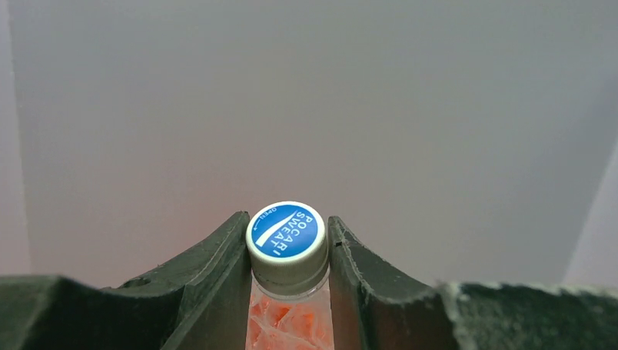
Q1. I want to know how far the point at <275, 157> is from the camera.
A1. 13.9in.

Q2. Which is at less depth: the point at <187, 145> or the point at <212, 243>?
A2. The point at <212, 243>.

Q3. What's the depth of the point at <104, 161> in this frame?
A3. 13.9in.

